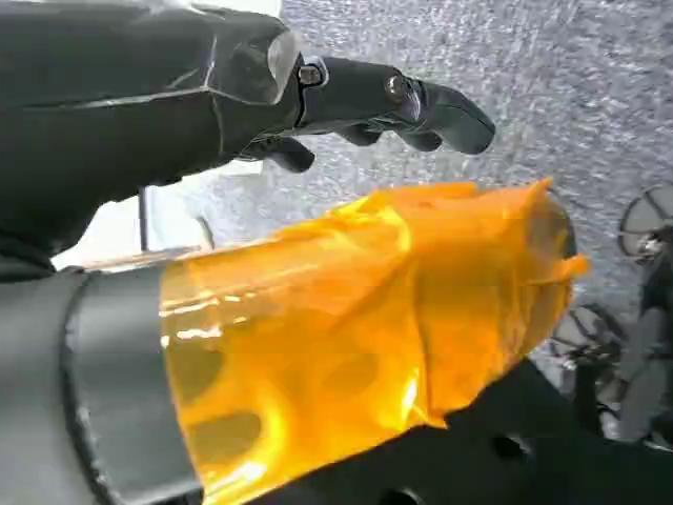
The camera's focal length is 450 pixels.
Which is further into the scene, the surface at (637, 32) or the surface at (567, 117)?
surface at (567, 117)
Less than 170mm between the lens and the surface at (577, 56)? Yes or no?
no
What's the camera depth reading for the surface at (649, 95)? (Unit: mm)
347
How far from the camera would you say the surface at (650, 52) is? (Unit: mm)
341
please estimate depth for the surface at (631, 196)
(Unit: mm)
371
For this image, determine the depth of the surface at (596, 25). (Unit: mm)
369
